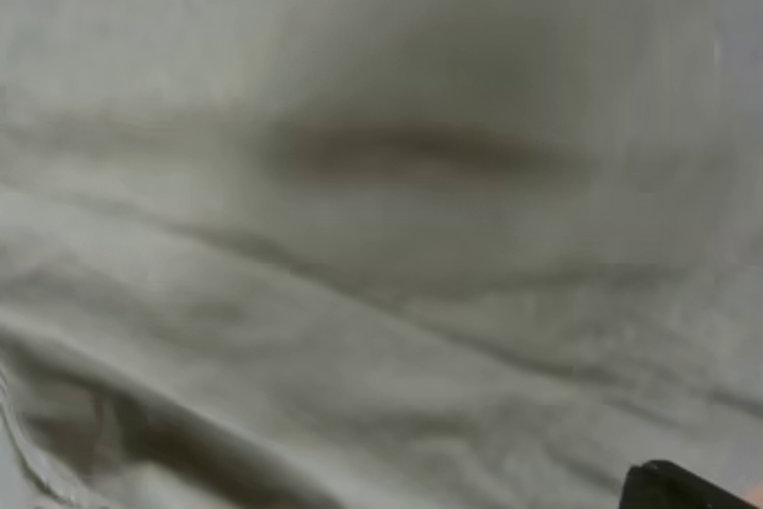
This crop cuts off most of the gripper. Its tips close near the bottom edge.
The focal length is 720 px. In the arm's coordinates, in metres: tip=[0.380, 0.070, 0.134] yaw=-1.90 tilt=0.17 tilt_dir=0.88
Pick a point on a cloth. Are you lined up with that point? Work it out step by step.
Cloth: at (286, 191)
Where the gripper would land: (358, 185)
Error right in the image ≈ -0.023 m
Error up in the image ≈ -0.004 m
Image right, in the arm's axes = (cos(yaw), sin(yaw)) = (cos(-1.90), sin(-1.90)) = (-0.323, -0.946)
Image up, in the arm's axes = (-sin(yaw), cos(yaw)) = (0.946, -0.323)
Move = error right × image right + error up × image up = -0.023 × (-0.323, -0.946) + (-0.004) × (0.946, -0.323) = (0.004, 0.023) m
Target = tip + move = (0.380, 0.070) + (0.004, 0.023) = (0.384, 0.093) m
Length of the move = √(0.004² + 0.023²) = 0.023 m
Lined up (within 0.02 m)? 0.023 ≥ 0.02, so no
